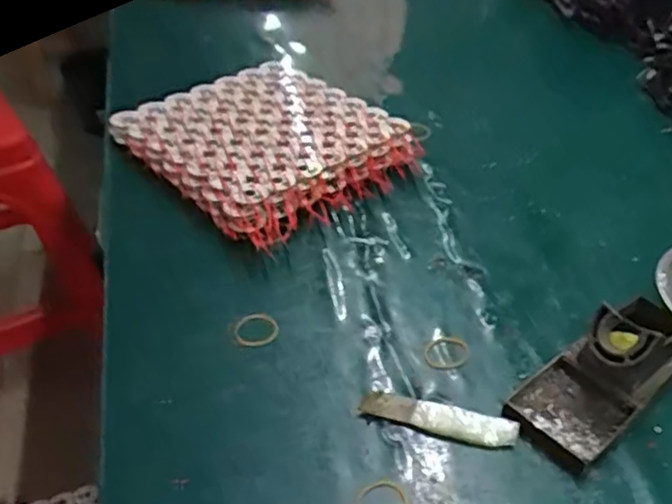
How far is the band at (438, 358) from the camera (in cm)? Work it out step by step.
Opposite edges: (423, 353), (469, 353)
Physical span across the view ≈ 3.5 cm
Span in the image = 469 - 423 = 46 px
Focal length ≈ 660 px
Depth = focal length · physical span / span in the image = 660 · 3.5 / 46 = 50.2 cm
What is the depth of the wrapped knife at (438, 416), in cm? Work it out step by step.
Opposite edges: (361, 400), (516, 439)
Physical span across the view ≈ 10.9 cm
Span in the image = √((516 - 361)² + (439 - 400)²) = 160 px
Depth = focal length · physical span / span in the image = 660 · 10.9 / 160 = 45.0 cm
